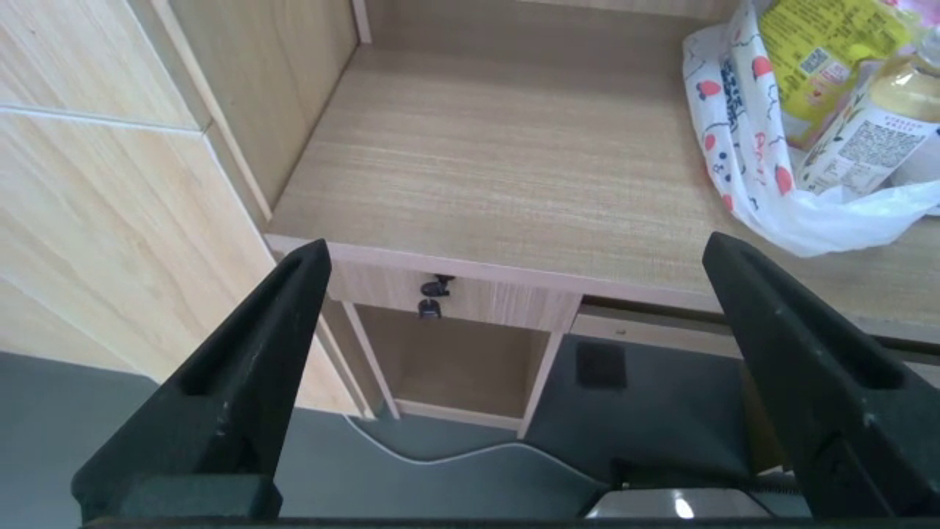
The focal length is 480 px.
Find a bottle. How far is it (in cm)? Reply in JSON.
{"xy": [886, 124], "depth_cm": 39.2}
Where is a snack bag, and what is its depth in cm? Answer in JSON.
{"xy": [824, 34], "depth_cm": 46.1}
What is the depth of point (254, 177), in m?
0.431
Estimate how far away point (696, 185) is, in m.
0.503
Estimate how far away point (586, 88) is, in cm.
58.4
